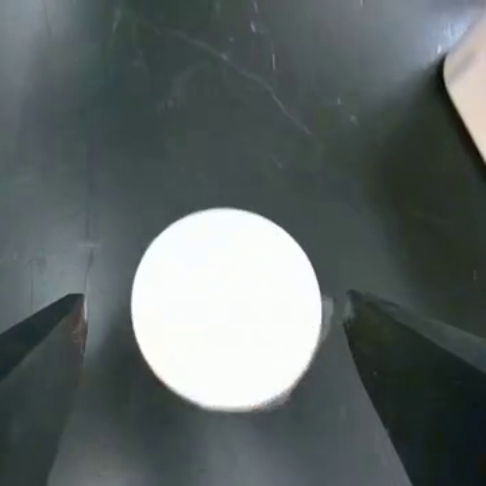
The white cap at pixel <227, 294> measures 4.4 cm across.
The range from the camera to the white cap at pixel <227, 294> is 10.1 cm.
